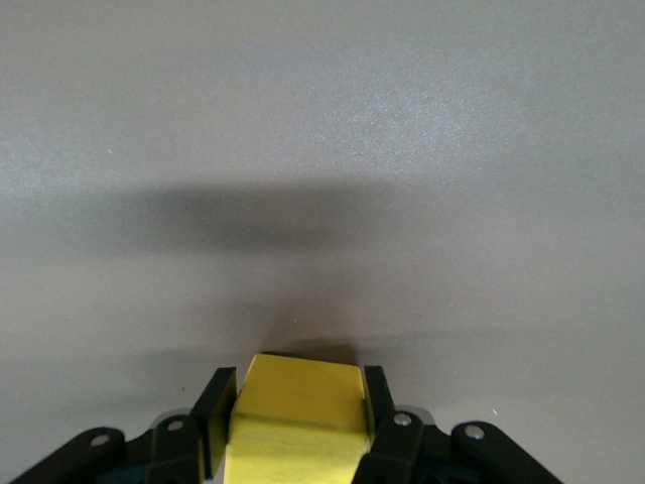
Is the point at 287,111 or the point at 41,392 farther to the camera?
the point at 41,392

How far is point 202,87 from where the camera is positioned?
0.159m

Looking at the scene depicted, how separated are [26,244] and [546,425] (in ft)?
0.831

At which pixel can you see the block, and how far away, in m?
(298, 408), 0.137 m

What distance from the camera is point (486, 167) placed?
0.163m

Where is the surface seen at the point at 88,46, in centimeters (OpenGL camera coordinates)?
(-9.6, 8.0, -15.6)

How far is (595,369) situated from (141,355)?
0.689 feet

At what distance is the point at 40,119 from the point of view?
16.2cm

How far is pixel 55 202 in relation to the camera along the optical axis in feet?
0.551

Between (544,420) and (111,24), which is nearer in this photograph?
(111,24)

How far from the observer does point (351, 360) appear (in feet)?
0.590

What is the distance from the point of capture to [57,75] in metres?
0.158

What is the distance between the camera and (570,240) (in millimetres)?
168

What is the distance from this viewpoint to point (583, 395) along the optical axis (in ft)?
0.592

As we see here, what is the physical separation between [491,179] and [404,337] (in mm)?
78

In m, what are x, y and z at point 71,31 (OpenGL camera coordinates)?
(-0.102, 0.085, -0.155)

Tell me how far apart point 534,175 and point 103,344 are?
0.676 ft

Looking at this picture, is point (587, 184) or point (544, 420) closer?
point (587, 184)
